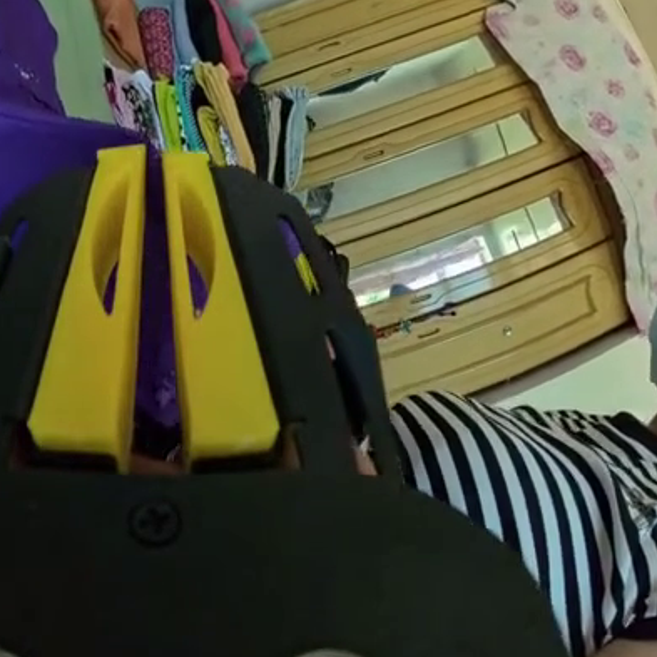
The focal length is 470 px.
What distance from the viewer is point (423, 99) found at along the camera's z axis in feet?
6.75

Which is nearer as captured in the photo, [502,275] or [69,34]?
[69,34]

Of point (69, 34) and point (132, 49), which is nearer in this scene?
point (69, 34)

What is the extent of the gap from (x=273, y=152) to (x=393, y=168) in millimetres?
715

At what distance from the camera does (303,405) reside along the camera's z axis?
3.01 inches

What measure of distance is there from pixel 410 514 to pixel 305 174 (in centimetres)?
213.6

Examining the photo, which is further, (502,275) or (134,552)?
(502,275)

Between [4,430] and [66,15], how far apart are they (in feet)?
4.00

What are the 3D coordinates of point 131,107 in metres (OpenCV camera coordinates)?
(-0.508, -0.578, 1.060)

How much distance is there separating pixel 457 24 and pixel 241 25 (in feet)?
3.68

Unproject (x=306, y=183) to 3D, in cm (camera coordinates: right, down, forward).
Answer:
(-8.4, -65.3, 208.6)

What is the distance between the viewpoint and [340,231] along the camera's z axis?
2132 mm

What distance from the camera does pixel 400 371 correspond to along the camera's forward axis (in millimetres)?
2223

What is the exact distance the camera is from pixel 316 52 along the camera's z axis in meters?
1.97

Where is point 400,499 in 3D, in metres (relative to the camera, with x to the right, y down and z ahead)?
(0.011, 0.024, 0.066)

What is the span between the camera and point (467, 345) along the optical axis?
2.22m

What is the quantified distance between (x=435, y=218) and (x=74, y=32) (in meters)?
1.71

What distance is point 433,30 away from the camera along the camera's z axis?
1.99m

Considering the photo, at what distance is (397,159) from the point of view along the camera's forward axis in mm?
2100

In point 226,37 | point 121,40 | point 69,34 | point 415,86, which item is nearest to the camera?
point 69,34

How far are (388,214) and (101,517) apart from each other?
215.8 centimetres

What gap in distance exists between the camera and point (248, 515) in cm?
5.9

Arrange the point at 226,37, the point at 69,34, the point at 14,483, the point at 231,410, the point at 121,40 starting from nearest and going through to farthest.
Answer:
the point at 14,483 < the point at 231,410 < the point at 69,34 < the point at 121,40 < the point at 226,37
